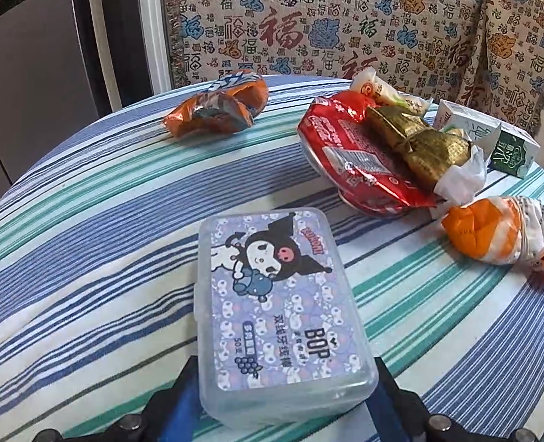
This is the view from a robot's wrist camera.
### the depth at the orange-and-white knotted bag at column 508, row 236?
5.4 inches

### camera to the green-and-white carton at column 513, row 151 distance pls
9.2 inches

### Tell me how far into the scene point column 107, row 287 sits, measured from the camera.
5.7 inches

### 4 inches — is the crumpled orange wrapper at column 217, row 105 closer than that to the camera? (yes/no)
no

